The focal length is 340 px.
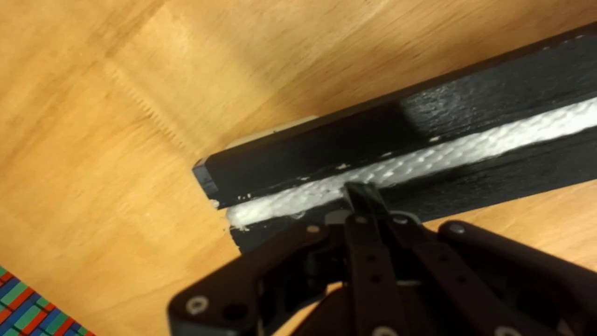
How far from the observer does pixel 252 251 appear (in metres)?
0.107

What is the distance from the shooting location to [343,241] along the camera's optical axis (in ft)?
0.399

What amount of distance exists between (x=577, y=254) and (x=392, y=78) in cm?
18.6

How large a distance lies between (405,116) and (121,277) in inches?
10.64

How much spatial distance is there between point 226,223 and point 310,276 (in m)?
0.148

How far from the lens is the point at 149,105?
22.1 cm

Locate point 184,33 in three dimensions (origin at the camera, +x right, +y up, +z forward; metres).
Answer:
(-0.067, 0.080, 0.200)

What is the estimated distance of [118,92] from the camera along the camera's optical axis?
22.0cm

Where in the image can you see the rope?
[433, 160]

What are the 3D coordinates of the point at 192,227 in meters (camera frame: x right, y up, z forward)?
(-0.082, -0.044, 0.262)

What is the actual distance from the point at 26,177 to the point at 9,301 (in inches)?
17.45

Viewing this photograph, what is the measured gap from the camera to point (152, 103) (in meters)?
0.221

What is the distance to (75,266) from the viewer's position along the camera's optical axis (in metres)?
0.292

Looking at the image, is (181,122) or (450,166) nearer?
(450,166)

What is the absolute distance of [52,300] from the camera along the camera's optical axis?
0.313 metres

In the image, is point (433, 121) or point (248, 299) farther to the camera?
point (433, 121)

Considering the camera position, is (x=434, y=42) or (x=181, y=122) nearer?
(x=434, y=42)

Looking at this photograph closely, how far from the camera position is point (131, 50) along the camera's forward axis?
20.7 cm
